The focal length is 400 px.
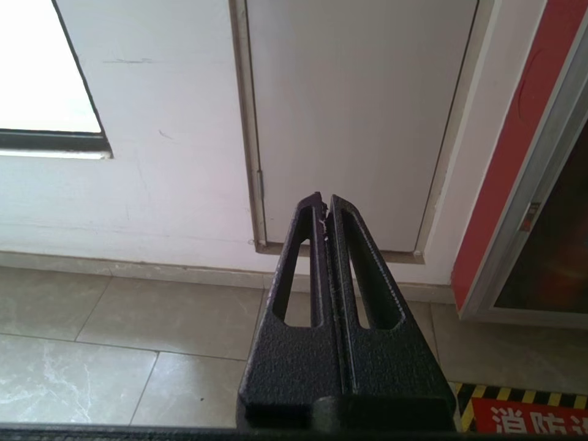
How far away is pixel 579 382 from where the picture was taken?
1.18m

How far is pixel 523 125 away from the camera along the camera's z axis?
0.87m

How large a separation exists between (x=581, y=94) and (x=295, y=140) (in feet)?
2.11

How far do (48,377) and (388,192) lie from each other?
1.20m

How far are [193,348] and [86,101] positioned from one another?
2.698ft

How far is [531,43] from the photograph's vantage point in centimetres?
85.6

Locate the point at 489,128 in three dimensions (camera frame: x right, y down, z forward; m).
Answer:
(0.480, -0.226, 0.985)

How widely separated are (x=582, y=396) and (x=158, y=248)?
1406 millimetres

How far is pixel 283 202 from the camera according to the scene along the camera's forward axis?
1.25 m

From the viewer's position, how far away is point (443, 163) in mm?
1100

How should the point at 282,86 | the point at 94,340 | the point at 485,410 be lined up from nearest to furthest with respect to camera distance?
the point at 282,86 < the point at 485,410 < the point at 94,340

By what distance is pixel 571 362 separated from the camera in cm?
122.4

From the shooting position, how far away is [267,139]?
1114 mm

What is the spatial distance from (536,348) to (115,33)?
1499 millimetres

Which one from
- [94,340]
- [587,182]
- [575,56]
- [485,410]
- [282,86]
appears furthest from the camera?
[94,340]

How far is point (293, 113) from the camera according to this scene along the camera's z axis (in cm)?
105.4

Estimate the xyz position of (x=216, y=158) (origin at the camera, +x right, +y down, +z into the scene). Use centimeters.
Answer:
(-22.1, -17.7, 113.3)

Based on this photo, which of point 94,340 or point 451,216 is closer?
point 451,216

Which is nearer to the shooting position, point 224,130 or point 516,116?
point 516,116

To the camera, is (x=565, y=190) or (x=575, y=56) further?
(x=565, y=190)

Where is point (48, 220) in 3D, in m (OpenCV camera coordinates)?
(-0.865, 0.001, 1.386)

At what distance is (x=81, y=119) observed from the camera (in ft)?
3.90

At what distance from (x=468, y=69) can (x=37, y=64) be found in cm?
113.1
